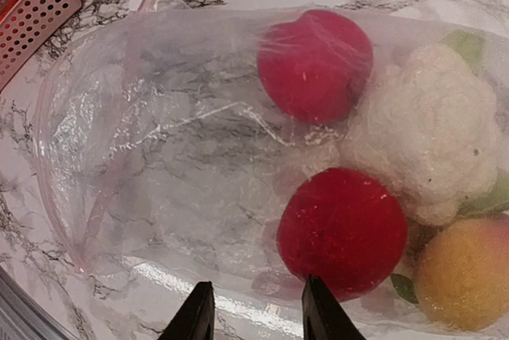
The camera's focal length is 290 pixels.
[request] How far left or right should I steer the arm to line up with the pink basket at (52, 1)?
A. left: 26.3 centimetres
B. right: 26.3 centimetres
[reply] A
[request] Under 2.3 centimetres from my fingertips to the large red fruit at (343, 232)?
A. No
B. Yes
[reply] A
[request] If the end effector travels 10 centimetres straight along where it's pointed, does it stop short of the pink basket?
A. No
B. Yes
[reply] B
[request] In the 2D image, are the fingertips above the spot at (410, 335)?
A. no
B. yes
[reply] B
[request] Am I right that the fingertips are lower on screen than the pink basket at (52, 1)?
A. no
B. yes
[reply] B
